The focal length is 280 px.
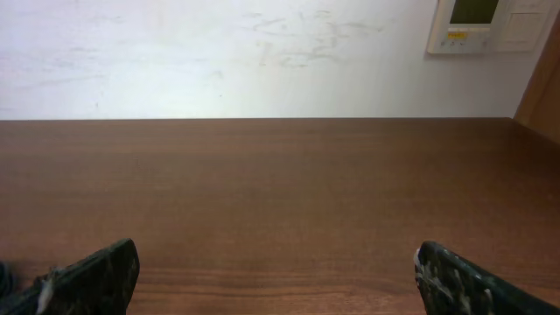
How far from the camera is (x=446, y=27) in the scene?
0.532m

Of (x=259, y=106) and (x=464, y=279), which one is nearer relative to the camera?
(x=464, y=279)

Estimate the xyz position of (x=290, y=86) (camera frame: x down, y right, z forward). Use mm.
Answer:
(-145, 26, 587)

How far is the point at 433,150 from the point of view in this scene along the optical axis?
50.6 cm

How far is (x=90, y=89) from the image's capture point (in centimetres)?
57.7

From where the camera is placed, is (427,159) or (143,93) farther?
(143,93)

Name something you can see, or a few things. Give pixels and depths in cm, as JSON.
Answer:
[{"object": "white wall", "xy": [220, 52], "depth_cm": 55.0}, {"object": "wall panel", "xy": [472, 25], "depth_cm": 53.4}]

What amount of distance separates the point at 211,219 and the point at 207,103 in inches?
12.59

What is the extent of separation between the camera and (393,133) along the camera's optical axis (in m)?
0.564

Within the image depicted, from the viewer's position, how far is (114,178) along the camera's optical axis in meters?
0.426

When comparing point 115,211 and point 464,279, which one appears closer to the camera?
point 464,279

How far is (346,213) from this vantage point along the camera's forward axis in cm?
36.2

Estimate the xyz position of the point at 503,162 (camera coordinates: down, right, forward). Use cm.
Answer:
(1.0, 38.2, 47.5)

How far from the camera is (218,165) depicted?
457mm

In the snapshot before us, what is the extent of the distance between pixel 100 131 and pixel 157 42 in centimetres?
21.1

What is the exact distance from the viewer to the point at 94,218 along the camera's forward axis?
1.152 ft

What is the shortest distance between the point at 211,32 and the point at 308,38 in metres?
0.184

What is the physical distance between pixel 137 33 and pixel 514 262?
0.658 m
